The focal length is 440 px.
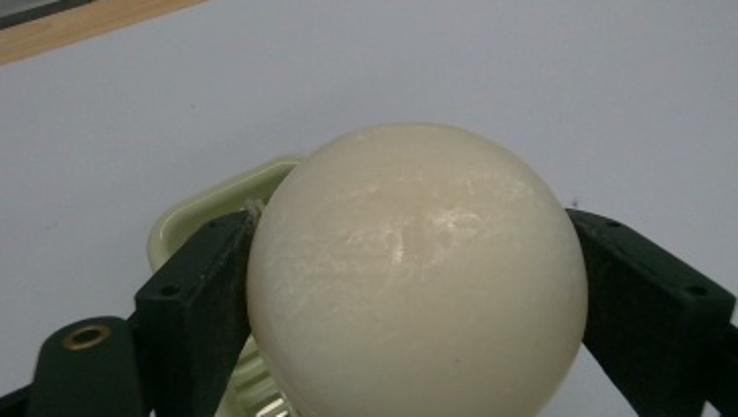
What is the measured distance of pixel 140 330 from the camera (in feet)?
0.215

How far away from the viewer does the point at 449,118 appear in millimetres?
252

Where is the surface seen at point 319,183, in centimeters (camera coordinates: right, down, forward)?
(-0.9, -0.5, 8.2)

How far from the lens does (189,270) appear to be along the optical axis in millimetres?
72

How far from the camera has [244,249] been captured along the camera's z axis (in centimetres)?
8.5

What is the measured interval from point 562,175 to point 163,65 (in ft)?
0.803

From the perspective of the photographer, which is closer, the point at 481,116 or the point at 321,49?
the point at 481,116

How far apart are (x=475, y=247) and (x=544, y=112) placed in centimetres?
20.8

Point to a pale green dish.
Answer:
(197, 221)

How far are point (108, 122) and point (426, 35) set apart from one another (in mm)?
201

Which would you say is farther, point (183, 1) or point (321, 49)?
point (183, 1)

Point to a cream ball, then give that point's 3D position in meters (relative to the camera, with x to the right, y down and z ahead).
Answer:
(416,282), at (0.008, 0.012, 0.072)

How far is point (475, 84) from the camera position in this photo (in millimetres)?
264

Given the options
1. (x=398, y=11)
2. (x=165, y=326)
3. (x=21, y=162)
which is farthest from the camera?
(x=398, y=11)

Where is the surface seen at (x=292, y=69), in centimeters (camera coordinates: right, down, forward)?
(-4.7, -8.5, 27.1)

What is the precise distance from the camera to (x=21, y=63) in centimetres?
27.3

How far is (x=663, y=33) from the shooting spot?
0.285m

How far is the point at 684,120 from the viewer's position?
251 millimetres
